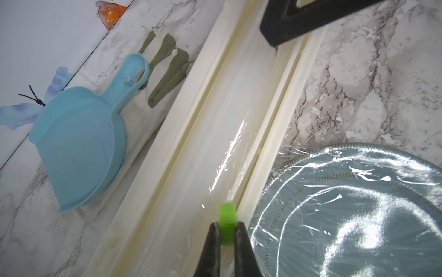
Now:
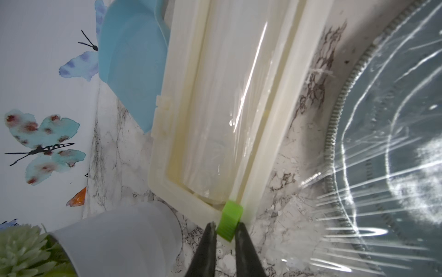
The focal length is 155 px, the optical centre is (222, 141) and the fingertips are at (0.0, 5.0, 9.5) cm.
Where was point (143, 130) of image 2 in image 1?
[59, 206]
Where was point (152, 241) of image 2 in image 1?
out of view
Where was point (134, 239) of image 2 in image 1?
out of view
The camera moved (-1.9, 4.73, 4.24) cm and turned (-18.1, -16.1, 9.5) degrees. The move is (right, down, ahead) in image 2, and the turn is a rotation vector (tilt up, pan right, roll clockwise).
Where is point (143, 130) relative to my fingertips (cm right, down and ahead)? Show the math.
In image 1: (59, 206)
Lens distortion: small, but non-square pixels can throw off triangulation
Depth ≈ 22.8 cm
Right of the camera ≈ -11.8 cm
Down from the camera ≈ -1.4 cm
Offset = (right, down, depth) - fingertips = (-11.8, -1.4, 22.8) - (0.0, 5.0, 9.5) = (-11.8, -6.4, 13.3) cm
Is that point where the fingertips would close? no
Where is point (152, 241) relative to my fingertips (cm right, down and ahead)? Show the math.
In image 1: out of view, so can't triangulate
Depth ≈ 18.9 cm
Right of the camera ≈ -8.7 cm
Down from the camera ≈ 11.4 cm
Offset = (right, down, depth) - fingertips = (-8.7, 11.4, 18.9) - (0.0, 5.0, 9.5) = (-8.7, 6.4, 9.4) cm
Is that point where the fingertips would close? no
